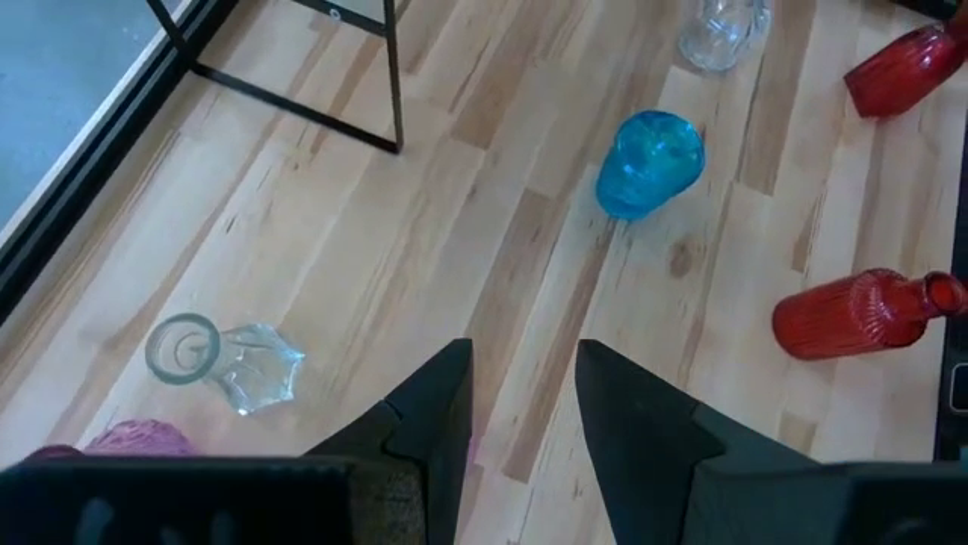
### If the picture were mirrored vertically, on which side of the red vase located at column 862, row 315 would the blue vase located at column 654, row 165 show up, right or left?
left

### If you crop this photo from the top edge downward, is the blue vase located at column 654, row 165 the last of the two to be cut away, compared with the red vase located at column 862, row 315?
no

### For an observer opposite the camera and looking at it, does the blue vase located at column 654, row 165 appear to the right of the red vase located at column 862, row 315?
yes

